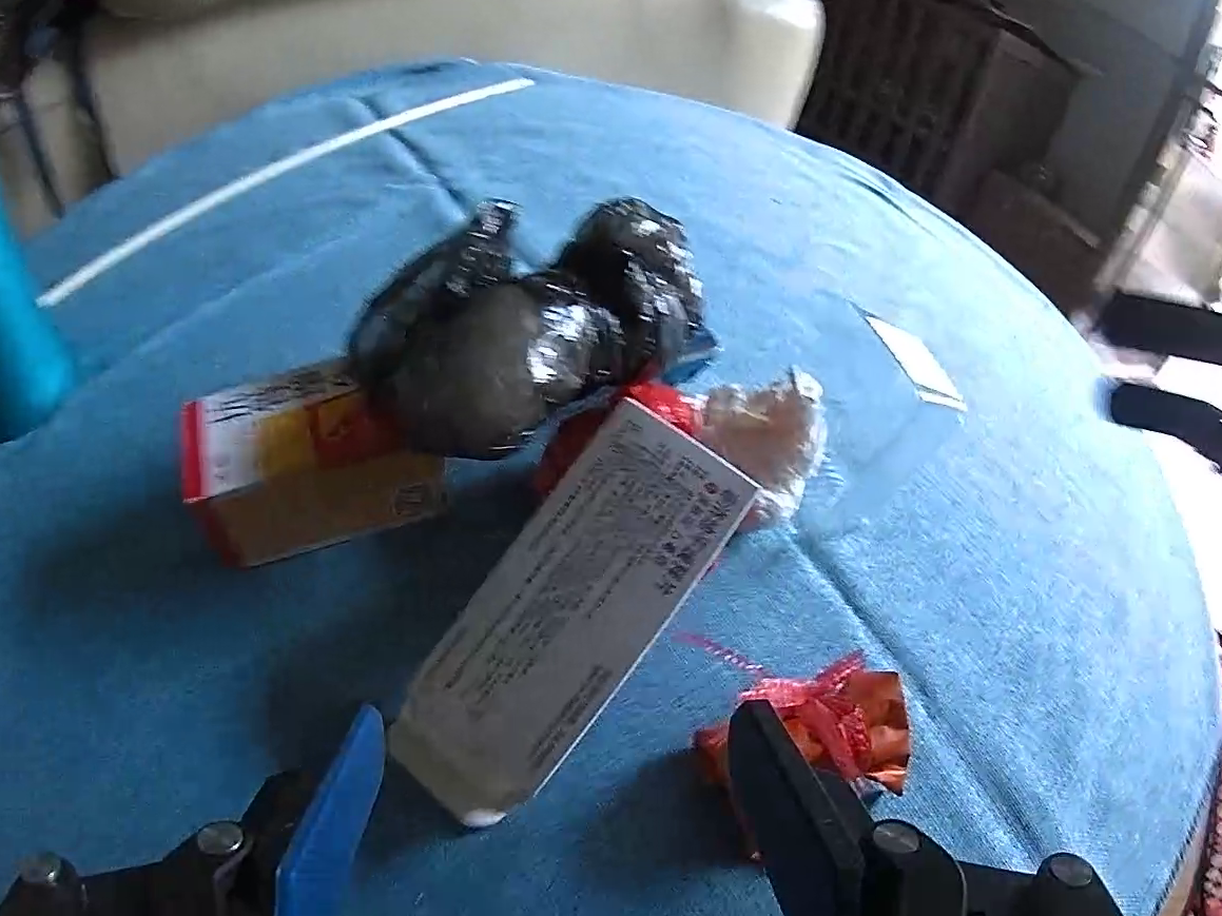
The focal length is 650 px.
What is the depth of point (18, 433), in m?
0.226
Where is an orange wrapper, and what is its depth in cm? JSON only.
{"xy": [848, 722], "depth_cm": 16.5}
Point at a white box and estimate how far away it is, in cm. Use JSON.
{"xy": [614, 550], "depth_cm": 15.8}
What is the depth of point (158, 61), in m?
0.374
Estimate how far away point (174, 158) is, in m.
0.398
